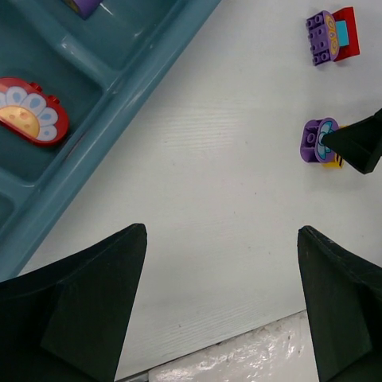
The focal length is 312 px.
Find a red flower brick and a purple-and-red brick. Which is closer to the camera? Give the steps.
Red flower brick: at (25, 111), depth ≈ 25.1 cm
Purple-and-red brick: at (333, 36), depth ≈ 40.8 cm
Depths: 25.1 < 40.8
Answer: red flower brick
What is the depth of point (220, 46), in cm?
36.8
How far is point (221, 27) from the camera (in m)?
0.366
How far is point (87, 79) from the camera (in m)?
0.267
